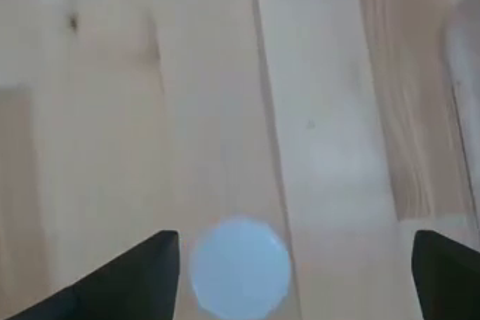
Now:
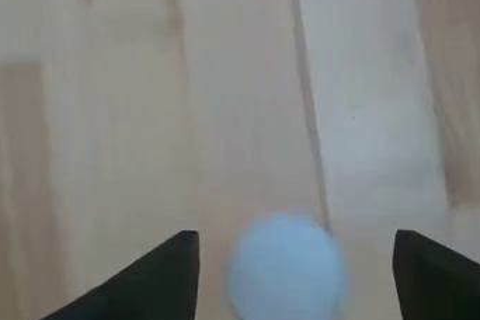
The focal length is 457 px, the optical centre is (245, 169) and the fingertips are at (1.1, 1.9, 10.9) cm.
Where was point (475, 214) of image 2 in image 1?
[418, 224]
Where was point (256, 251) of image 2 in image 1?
[216, 252]
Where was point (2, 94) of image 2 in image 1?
out of view
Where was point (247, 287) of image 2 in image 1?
[208, 277]
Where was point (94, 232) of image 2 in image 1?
[77, 241]
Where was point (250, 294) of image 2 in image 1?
[210, 283]
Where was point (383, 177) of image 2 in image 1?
[337, 189]
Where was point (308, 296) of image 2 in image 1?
[259, 285]
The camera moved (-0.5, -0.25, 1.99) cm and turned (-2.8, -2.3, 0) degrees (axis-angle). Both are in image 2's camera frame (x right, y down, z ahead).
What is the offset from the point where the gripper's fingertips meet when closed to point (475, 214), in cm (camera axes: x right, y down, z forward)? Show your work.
Same point in image 1: (418, 224)
Lens distortion: small
With the camera's turn undone = (418, 224) rotated by (2.8, 2.3, 0) degrees = (438, 202)
Shift in x = 438 - 475 = -37 px
Pixels from centre = 438 - 245 = 193 px
Depth = (focal length × move right - pixels from centre × move ahead) / shift = (457 × (-0.5) - 193 × 1.99) / (-37) = (-228.5 - 384.07) / (-37) = -612.57 / (-37) = 16.6 cm
Right of the camera = (x - centre x) × depth / focal length = (475 - 245) × 16.6 / 457 = 8.4 cm
Down from the camera = (y - centre y) × depth / focal length = (214 - 169) × 16.6 / 457 = 1.6 cm
Offset = (right, down, depth) - fingertips = (8.4, 1.6, 16.6) - (1.1, 1.9, 10.9) = (7.3, -0.3, 5.7) cm
Is that point where the fingertips would close? no
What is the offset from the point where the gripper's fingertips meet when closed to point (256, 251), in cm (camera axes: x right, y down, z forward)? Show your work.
Same point in image 1: (216, 252)
Lens distortion: small
With the camera's turn undone = (216, 252) rotated by (2.8, 2.3, 0) degrees = (235, 229)
Shift in y = 229 - 251 = -22 px
Pixels from centre = 229 - 169 = 60 px
Depth = (focal length × move down - pixels from centre × move ahead) / shift = (457 × (-0.25) - 60 × 1.99) / (-22) = (-114.25 - 119.4) / (-22) = -233.65 / (-22) = 10.6 cm
Right of the camera = (x - centre x) × depth / focal length = (256 - 245) × 10.6 / 457 = 0.3 cm
Down from the camera = (y - centre y) × depth / focal length = (251 - 169) × 10.6 / 457 = 1.9 cm
Offset = (right, down, depth) - fingertips = (0.3, 1.9, 10.6) - (1.1, 1.9, 10.9) = (-0.8, 0.0, -0.3) cm
Is that point where the fingertips would close? yes
